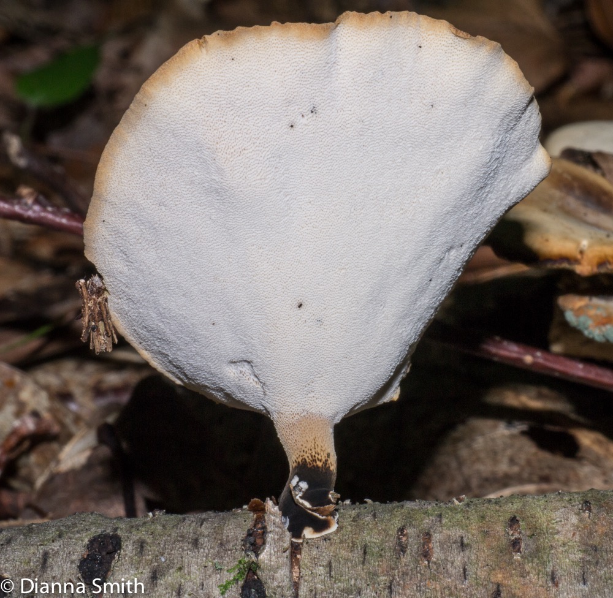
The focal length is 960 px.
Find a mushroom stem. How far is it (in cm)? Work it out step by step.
Position in the image: (309, 476)
Endpoints: (306, 416), (311, 537)
Apparent size = √((311 - 306)² + (537 - 416)²) = 121 px
True size ≈ 1.7 cm
Depth = focal length × true size / apparent size = 960 × 1.7 / 121 = 13.5 cm
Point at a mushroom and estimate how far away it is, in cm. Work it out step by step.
Position in the image: (305, 214)
Endpoints: (184, 383), (445, 23)
Apparent size = √((445 - 184)² + (383 - 23)²) = 445 px
True size ≈ 5.7 cm
Depth = focal length × true size / apparent size = 960 × 5.7 / 445 = 12.3 cm
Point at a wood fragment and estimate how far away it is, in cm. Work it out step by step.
Position in the image: (96, 315)
Endpoints: (89, 278), (102, 351)
Apparent size = √((102 - 89)² + (351 - 278)²) = 74 px
True size ≈ 1.1 cm
Depth = focal length × true size / apparent size = 960 × 1.1 / 74 = 14.3 cm
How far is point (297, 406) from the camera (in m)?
0.137
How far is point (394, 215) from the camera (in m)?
0.124
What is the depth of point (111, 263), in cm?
13.2
